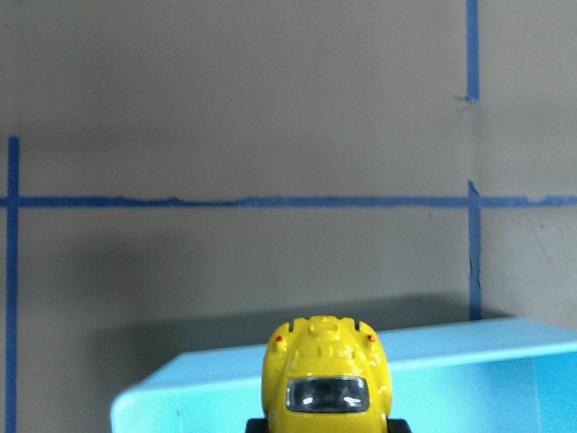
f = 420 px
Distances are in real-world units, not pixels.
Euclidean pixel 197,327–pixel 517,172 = 30.4 centimeters
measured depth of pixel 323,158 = 35.8 centimeters
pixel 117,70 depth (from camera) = 36.1 centimeters
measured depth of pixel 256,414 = 35.2 centimeters
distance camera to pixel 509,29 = 35.8 centimeters
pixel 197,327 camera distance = 35.6 centimeters
